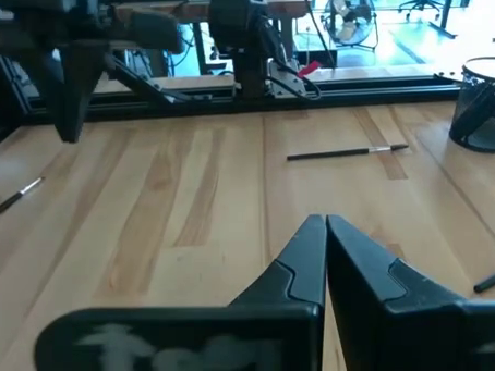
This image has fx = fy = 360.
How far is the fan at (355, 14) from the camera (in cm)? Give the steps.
Actual size ~ 51.2 cm
Edge pixels: (324, 14), (375, 14)
Apparent size = 375 - 324 = 51 px
Depth = focal length * actual size / apparent size = 360 * 51.2 / 51 = 361.4 cm
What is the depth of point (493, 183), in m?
0.40
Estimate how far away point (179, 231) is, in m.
0.35
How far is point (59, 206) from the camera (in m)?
0.39
